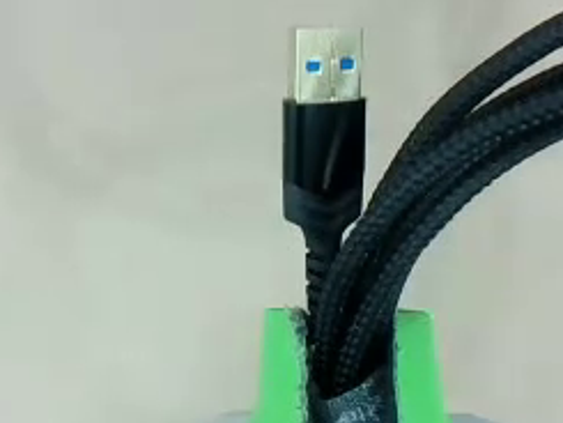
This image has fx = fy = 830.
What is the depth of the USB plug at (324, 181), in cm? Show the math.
Physical span: about 4.2 cm
Edge pixels: (324, 28), (324, 274)
Span in the image = 274 - 28 = 246 px
Depth = focal length * physical span / span in the image = 830 * 4.2 / 246 = 14.2 cm
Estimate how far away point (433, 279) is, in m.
0.28
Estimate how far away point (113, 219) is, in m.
0.26
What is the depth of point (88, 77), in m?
0.24
